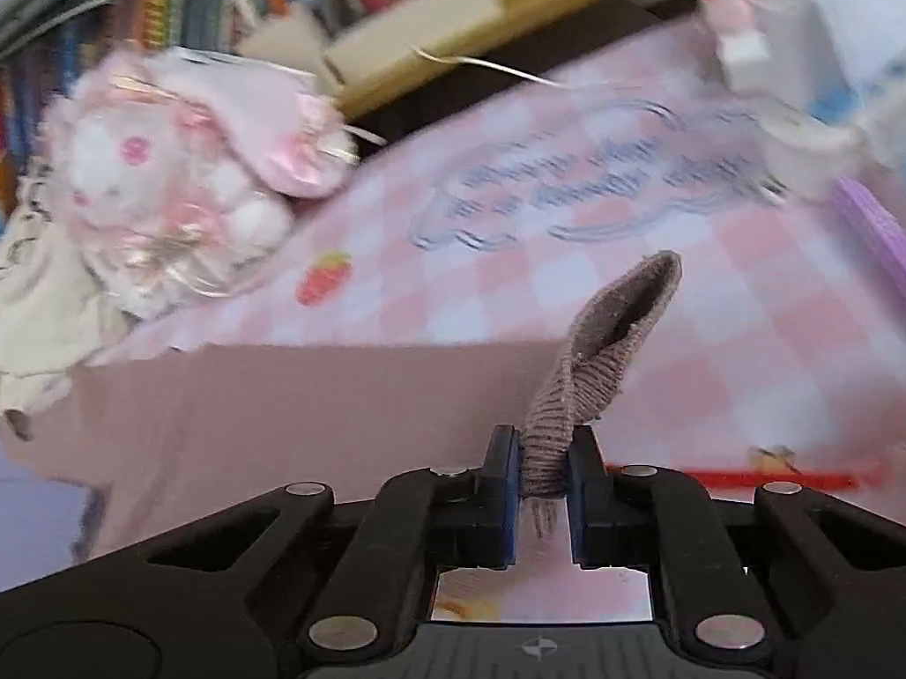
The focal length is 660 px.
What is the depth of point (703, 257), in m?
0.259
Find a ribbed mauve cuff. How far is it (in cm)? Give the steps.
Pixel: (602, 350)
Endpoints: (561, 353), (621, 386)
Size in the image = √((621 − 561)² + (386 − 353)²) = 68 px
Actual size ≈ 1.7 cm
Distance = focal length × actual size ÷ size in the image = 660 × 1.7 ÷ 68 = 16.5 cm
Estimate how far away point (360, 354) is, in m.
0.299
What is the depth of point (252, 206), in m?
0.397
